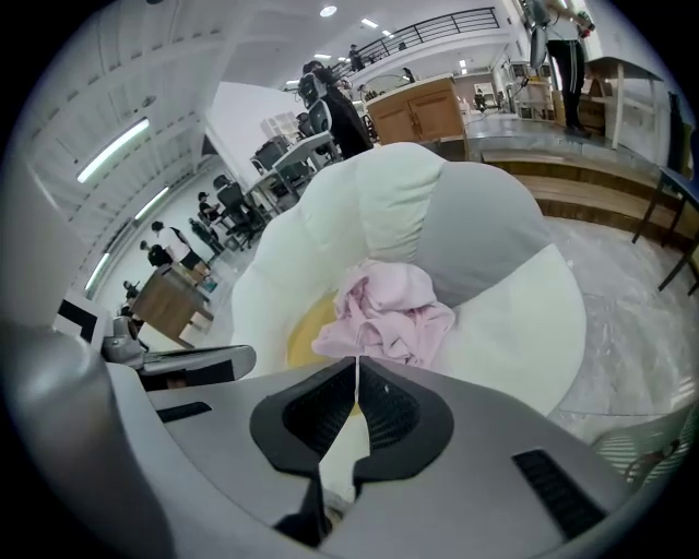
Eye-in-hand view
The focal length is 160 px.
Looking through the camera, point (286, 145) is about 237 centimetres away.
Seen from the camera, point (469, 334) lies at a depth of 22 centimetres.
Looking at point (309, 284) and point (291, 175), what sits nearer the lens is point (309, 284).
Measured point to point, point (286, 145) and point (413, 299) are 350 centimetres apart.
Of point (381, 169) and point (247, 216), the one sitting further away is point (247, 216).
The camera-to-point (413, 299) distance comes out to 26 centimetres.
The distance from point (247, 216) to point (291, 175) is 101 centimetres.
